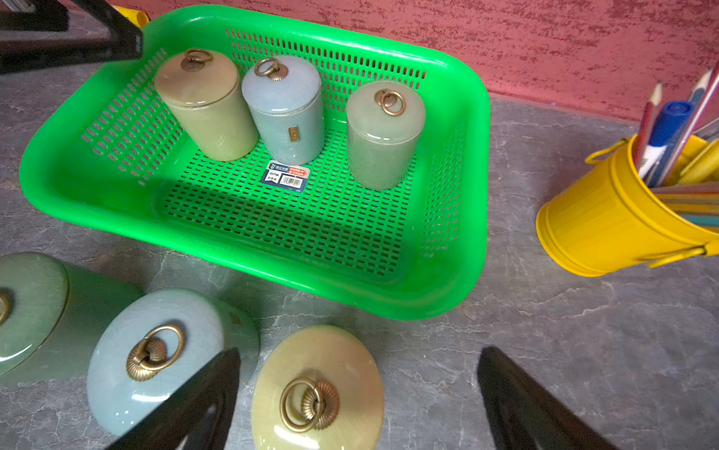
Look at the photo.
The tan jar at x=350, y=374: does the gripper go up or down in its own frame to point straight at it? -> down
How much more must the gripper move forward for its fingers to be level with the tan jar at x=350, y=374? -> about 3.6 centimeters
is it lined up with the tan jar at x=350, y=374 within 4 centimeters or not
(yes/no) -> no
